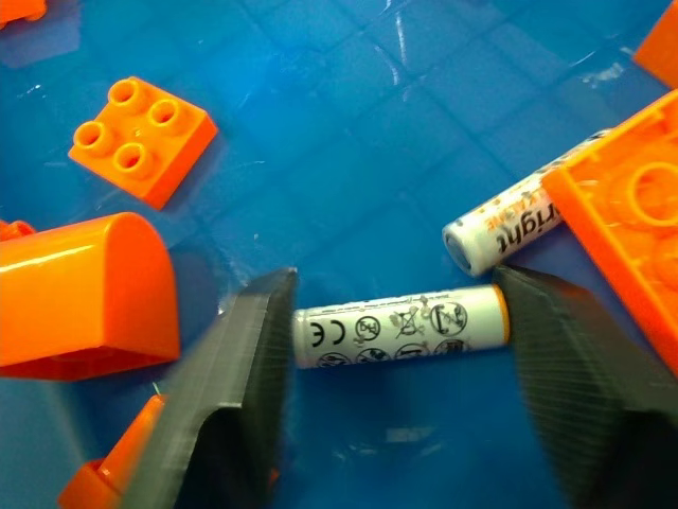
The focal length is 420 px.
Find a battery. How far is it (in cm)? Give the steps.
Pixel: (464, 318)
Endpoints: (396, 297), (404, 357)
Apparent size = √((404 - 396)² + (357 - 297)²) = 61 px
Physical size ≈ 1.4 cm
Depth = focal length · physical size / apparent size = 420 · 1.4 / 61 = 9.6 cm
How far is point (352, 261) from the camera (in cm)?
11.6
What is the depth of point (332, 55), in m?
0.141
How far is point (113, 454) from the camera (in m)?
0.092
